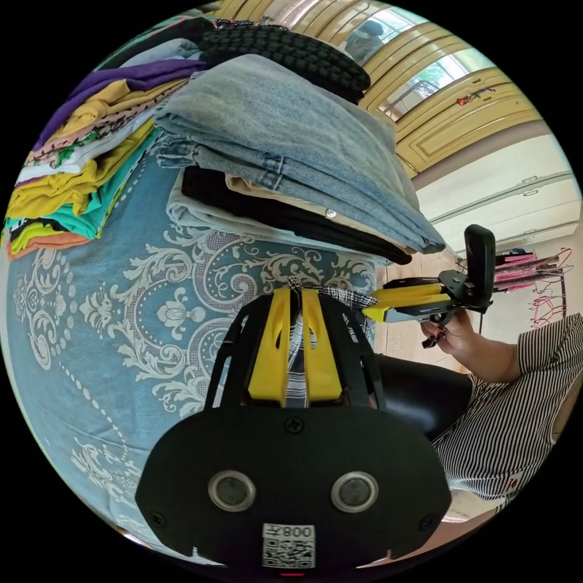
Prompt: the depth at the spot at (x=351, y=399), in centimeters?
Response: 6 cm

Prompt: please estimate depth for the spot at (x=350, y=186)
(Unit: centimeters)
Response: 15 cm

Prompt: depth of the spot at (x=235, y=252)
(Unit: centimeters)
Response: 26 cm

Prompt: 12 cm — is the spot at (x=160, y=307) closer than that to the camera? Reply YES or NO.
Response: NO

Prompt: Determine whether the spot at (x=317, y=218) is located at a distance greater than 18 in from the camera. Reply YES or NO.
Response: NO

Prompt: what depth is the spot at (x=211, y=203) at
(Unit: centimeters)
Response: 18 cm

